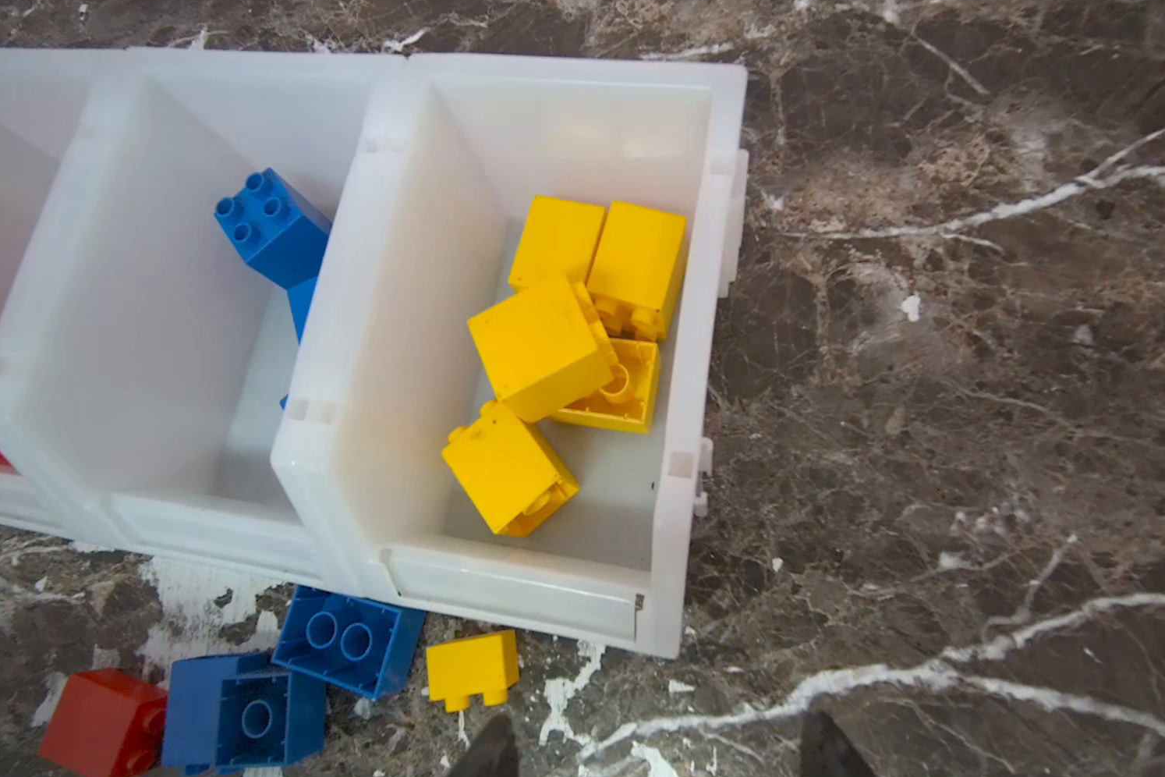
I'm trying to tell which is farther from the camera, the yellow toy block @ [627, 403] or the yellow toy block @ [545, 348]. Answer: the yellow toy block @ [627, 403]
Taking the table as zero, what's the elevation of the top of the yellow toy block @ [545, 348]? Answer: 0.059 m
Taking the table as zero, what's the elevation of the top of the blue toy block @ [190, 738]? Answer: 0.016 m
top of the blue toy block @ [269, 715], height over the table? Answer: 0.024 m
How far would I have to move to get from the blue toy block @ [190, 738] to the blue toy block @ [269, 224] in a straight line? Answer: 0.202 m
